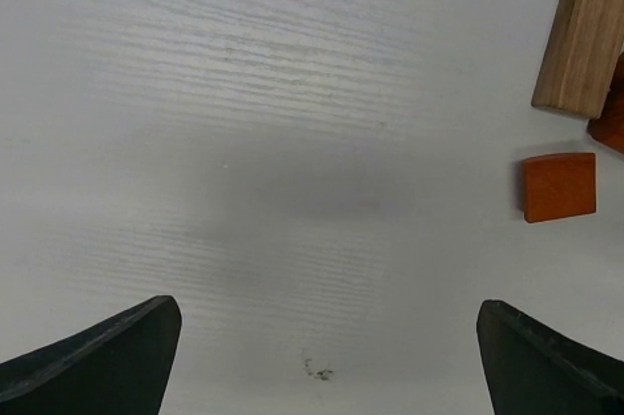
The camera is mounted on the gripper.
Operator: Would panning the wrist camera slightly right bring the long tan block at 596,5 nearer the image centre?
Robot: yes
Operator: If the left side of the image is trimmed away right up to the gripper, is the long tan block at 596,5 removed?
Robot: no
